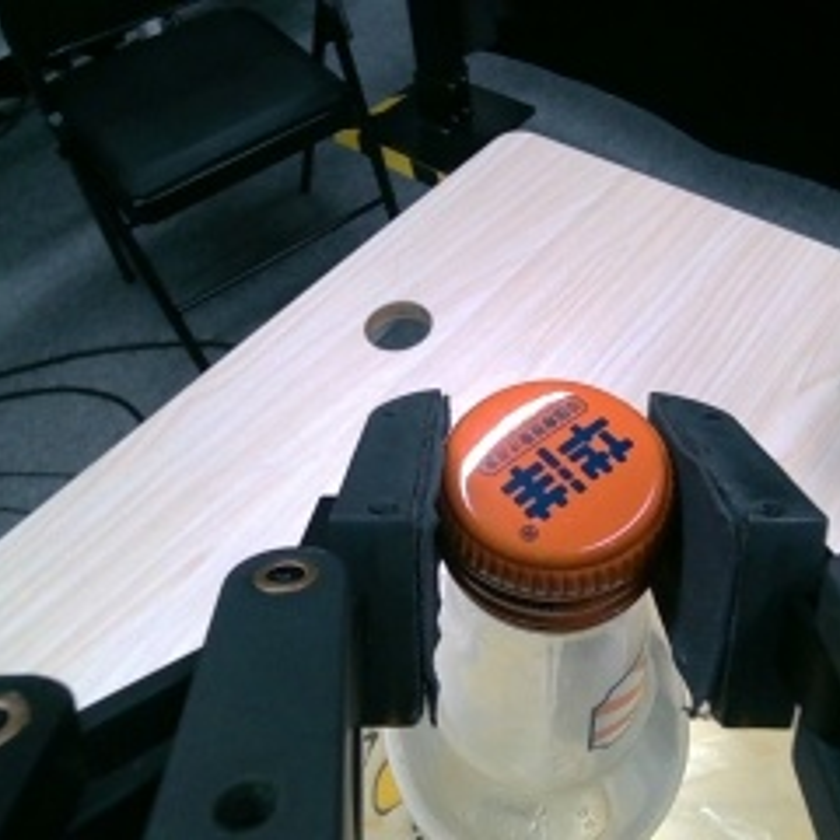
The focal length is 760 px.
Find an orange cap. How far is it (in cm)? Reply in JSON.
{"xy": [558, 488], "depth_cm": 8.9}
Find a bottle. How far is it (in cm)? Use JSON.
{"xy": [551, 754], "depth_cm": 11.3}
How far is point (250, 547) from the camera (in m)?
0.454
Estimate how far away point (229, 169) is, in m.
1.098
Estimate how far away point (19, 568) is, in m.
0.456
